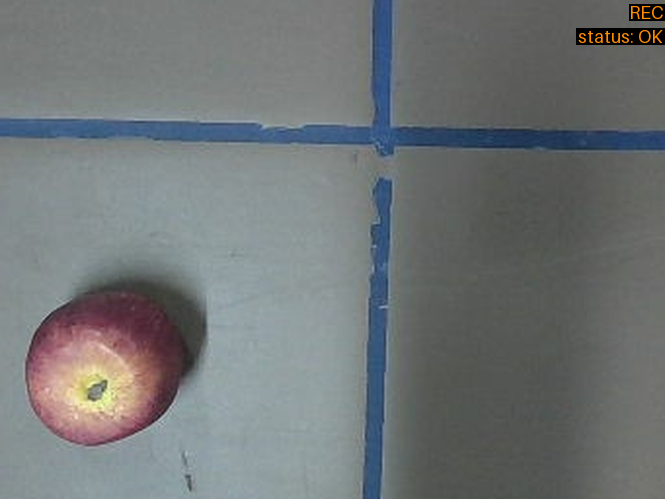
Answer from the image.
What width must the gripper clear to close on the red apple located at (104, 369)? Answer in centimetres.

About 7.9 centimeters.

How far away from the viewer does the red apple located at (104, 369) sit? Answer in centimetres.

Looks like 43.6 centimeters.

